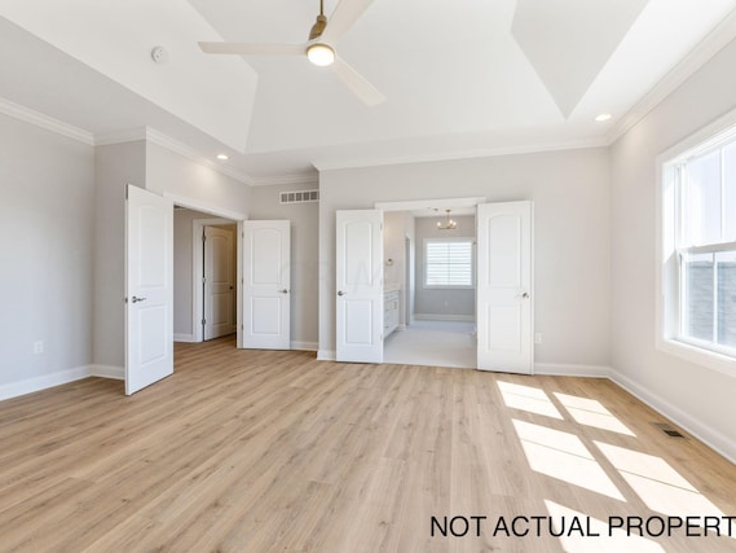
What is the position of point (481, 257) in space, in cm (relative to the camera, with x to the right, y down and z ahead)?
(146, -25, 439)

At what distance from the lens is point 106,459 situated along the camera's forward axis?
2184mm

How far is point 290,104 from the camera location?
13.1 feet

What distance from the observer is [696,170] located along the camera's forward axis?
2.80 metres

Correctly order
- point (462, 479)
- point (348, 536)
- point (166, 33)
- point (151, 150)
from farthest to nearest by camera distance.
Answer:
point (151, 150) > point (166, 33) > point (462, 479) > point (348, 536)

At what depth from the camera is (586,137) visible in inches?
161

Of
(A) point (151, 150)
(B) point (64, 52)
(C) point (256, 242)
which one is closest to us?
(B) point (64, 52)

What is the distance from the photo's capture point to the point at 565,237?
13.9ft

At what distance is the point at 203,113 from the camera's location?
146 inches

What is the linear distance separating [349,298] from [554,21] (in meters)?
3.58

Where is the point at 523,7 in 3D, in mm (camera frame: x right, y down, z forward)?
(1301, -2263, 2884)

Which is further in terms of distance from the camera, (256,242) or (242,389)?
(256,242)

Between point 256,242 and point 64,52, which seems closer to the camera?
point 64,52

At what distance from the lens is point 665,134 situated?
299 centimetres

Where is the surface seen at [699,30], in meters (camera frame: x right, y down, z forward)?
(2.18, -1.62, 2.30)

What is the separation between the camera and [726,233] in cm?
247

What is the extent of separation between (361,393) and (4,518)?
8.45ft

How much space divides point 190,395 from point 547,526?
3.17 m

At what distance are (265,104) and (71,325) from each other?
346cm

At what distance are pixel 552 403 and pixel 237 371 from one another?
3.58 metres

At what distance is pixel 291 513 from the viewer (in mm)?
1709

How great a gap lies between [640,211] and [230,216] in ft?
17.2

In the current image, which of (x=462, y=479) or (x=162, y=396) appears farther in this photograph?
(x=162, y=396)
